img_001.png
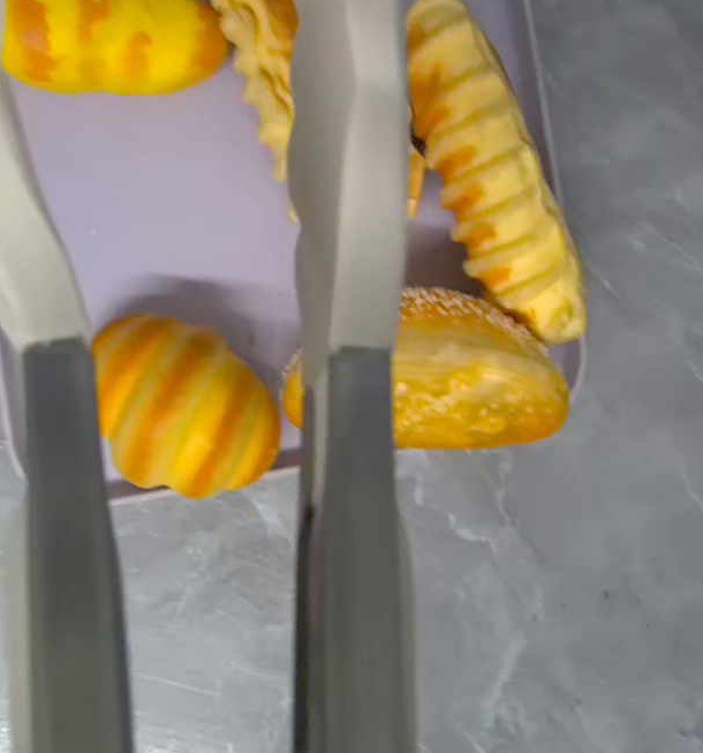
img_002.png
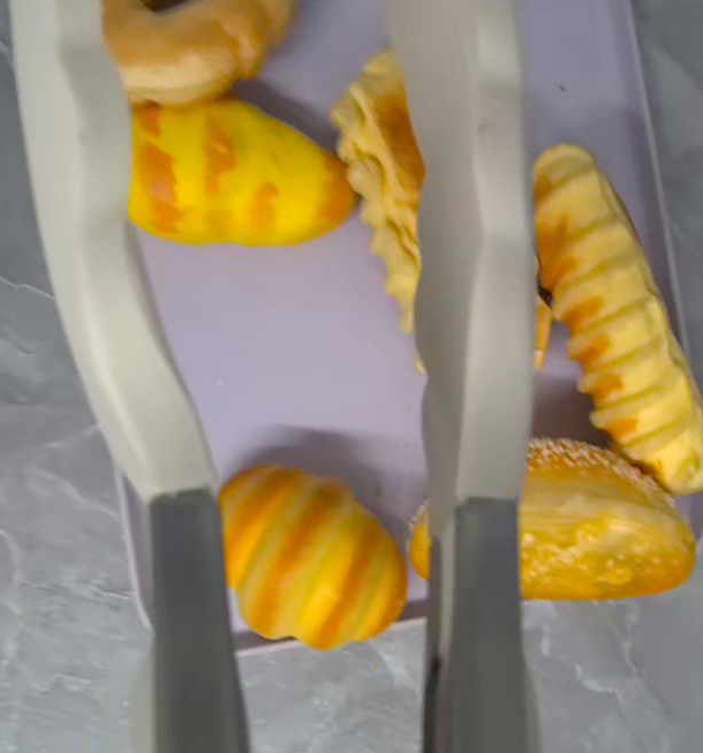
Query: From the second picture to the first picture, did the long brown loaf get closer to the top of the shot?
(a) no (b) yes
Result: (b) yes
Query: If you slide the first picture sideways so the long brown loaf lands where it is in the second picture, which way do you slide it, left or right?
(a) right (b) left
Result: (a) right
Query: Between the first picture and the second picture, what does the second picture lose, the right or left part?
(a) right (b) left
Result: (a) right
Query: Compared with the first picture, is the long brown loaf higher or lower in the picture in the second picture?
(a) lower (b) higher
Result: (a) lower
